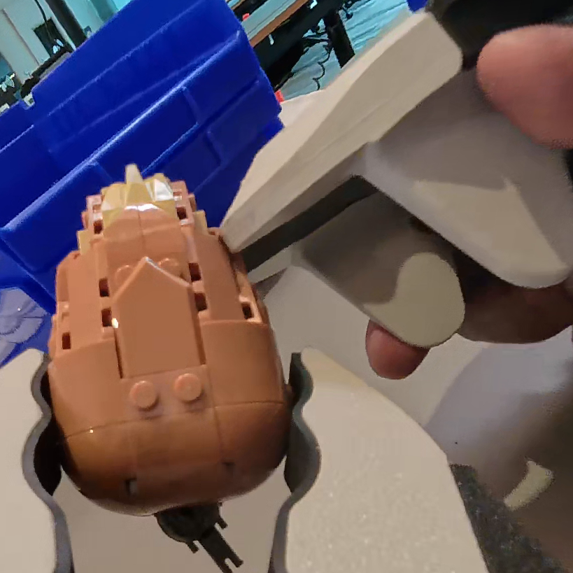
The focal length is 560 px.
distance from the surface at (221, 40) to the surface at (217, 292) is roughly 31.5 cm
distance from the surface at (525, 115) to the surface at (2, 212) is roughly 50.9 cm
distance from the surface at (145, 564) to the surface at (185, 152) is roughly 22.7 cm
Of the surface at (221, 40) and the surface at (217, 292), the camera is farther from the surface at (221, 40).
